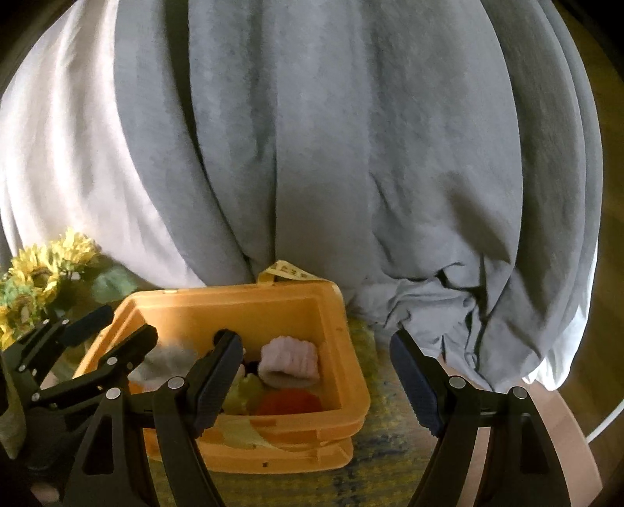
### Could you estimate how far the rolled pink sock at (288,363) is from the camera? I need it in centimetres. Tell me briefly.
Depth: 28.1 cm.

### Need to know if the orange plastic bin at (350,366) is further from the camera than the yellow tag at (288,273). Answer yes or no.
No.

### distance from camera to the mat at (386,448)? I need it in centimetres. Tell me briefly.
Its depth is about 21.8 cm.

